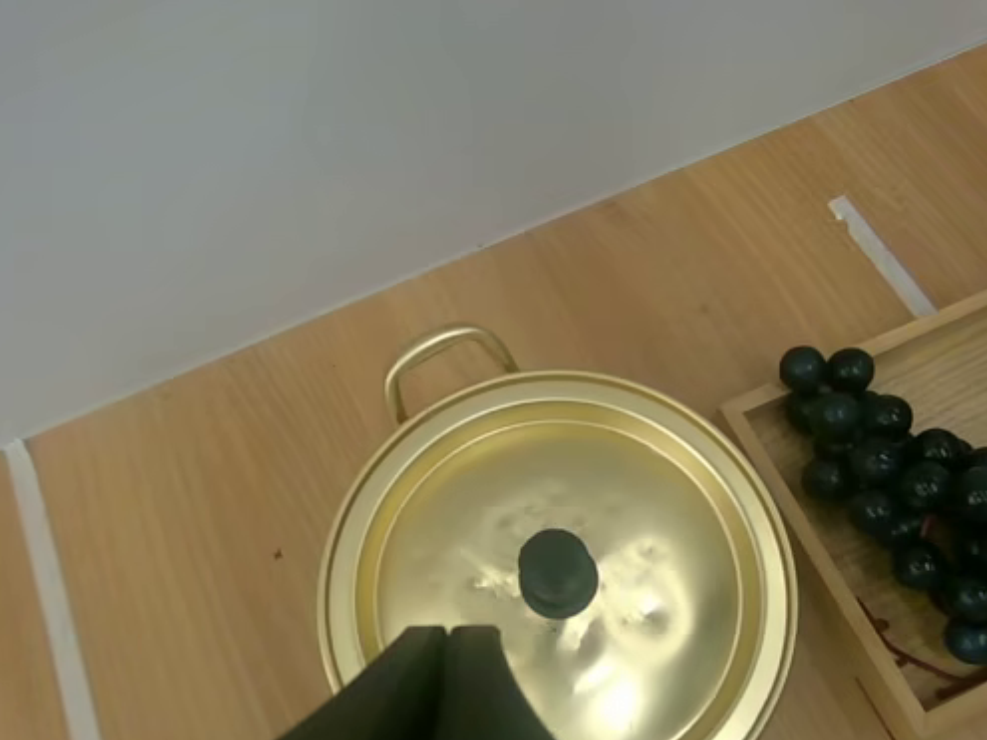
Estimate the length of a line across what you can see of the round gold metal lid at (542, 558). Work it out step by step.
Actual size ~ 16.8 cm
Endpoints: (358, 484), (788, 658)
Size in pixels = sqrt((788 - 358)**2 + (658 - 484)**2) = 464 px
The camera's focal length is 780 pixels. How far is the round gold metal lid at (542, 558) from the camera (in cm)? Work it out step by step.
Depth = focal length * actual size / size in pixels = 780 * 16.8 / 464 = 28.2 cm
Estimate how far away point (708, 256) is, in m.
0.42
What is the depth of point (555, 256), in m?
0.42
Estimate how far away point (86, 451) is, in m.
0.39
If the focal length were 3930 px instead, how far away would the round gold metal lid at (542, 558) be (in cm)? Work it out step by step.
Depth = focal length * actual size / size in pixels = 3930 * 16.8 / 464 = 142.3 cm
